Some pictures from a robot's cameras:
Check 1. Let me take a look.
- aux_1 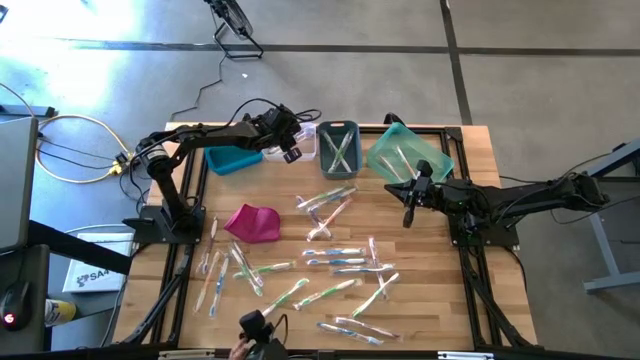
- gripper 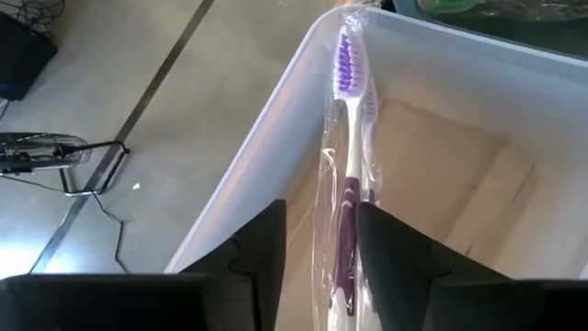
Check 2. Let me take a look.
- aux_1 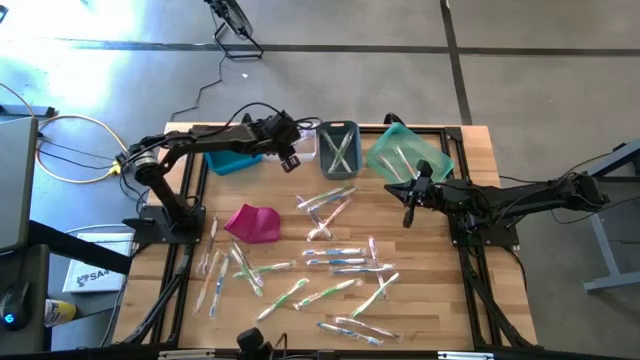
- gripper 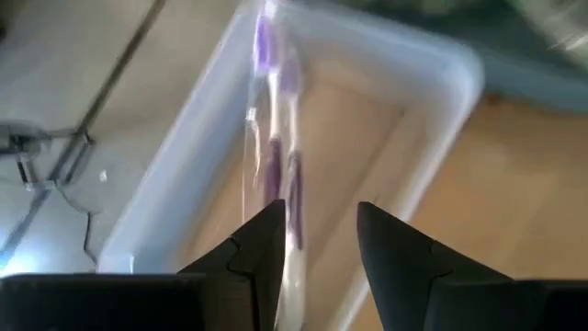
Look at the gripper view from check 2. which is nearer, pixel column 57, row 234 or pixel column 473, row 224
Pixel column 473, row 224.

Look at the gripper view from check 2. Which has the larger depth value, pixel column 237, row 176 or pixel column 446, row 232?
Pixel column 237, row 176.

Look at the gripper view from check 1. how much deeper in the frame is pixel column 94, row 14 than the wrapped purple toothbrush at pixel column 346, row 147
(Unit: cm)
181.6 cm.

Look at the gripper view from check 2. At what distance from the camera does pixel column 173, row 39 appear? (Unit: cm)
142.6 cm.

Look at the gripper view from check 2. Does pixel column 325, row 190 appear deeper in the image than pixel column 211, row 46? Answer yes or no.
No.

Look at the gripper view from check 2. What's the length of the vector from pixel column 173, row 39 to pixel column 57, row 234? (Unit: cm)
108.9 cm.

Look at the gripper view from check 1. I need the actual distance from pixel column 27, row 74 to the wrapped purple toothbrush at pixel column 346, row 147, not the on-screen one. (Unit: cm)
267.7 cm.

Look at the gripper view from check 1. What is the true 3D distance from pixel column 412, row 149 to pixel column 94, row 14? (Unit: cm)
248.2 cm.

